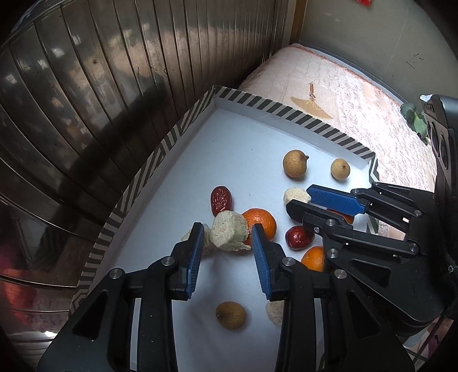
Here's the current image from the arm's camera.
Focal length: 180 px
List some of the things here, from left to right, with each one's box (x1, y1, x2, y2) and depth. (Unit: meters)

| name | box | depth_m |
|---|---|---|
| white striped box | [70, 86, 379, 314] | 0.127 |
| dried red date | [210, 186, 232, 217] | 0.151 |
| brown longan | [216, 301, 247, 330] | 0.105 |

